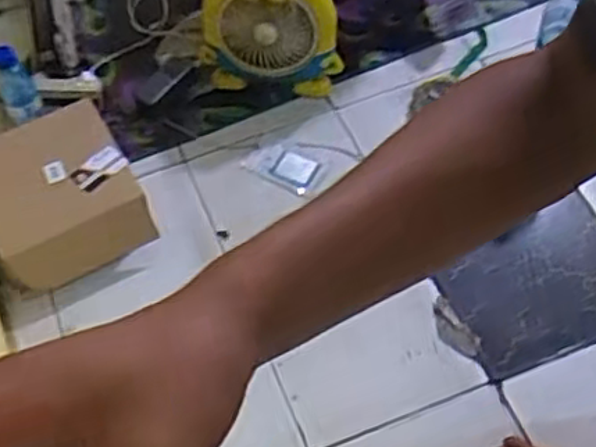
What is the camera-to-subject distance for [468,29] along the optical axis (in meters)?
1.719

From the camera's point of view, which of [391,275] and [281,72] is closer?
[391,275]

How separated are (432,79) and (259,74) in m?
0.336

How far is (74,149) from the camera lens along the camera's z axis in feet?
4.947

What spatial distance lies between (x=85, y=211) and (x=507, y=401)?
75.5 centimetres

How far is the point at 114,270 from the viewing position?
1.450 metres

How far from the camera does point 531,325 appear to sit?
133.3cm

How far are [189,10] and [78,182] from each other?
543 mm

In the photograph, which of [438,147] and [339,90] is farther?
[339,90]

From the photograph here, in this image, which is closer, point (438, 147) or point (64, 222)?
point (438, 147)

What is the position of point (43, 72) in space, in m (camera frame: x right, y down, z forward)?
(-0.499, -0.296, 1.627)

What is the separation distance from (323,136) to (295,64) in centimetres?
14.4

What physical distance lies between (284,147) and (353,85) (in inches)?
7.74

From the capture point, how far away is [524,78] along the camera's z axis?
424 millimetres

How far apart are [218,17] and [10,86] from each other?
0.407 meters

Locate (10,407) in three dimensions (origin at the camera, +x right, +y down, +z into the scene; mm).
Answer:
(-88, 56, 250)

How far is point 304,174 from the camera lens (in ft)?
5.057

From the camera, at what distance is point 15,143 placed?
1.488m

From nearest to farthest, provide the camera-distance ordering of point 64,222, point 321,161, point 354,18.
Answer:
point 64,222
point 321,161
point 354,18

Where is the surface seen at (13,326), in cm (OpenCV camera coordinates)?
(-48.3, 17.5, 138.6)

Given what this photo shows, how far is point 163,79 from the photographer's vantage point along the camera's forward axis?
1.638m

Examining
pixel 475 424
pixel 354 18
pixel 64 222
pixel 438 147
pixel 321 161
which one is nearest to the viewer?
pixel 438 147

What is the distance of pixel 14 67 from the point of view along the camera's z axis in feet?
4.908
